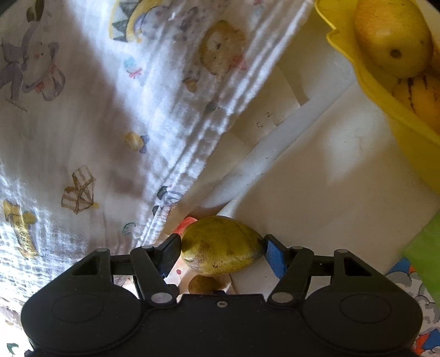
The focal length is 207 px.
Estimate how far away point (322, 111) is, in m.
0.167
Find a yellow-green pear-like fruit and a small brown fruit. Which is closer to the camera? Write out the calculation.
Yellow-green pear-like fruit: at (220, 247), depth ≈ 12.7 cm
Small brown fruit: at (202, 284), depth ≈ 17.0 cm
Compare the depths: 12.7 < 17.0
Closer to the camera: yellow-green pear-like fruit
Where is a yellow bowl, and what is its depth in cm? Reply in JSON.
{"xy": [371, 91], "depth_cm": 5.0}
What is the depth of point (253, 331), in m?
0.043
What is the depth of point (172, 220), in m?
0.185
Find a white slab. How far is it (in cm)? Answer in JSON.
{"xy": [316, 178], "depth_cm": 15.7}
